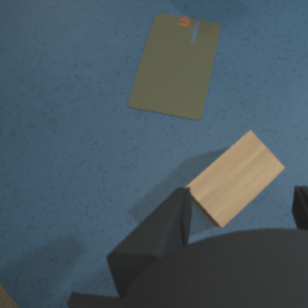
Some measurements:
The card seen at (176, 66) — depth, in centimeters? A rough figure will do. 22
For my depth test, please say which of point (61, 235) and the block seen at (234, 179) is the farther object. point (61, 235)
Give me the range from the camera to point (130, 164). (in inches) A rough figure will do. 8
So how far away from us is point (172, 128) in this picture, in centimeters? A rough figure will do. 21
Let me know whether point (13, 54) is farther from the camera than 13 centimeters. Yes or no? yes
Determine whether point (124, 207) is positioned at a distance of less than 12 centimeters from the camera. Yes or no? no
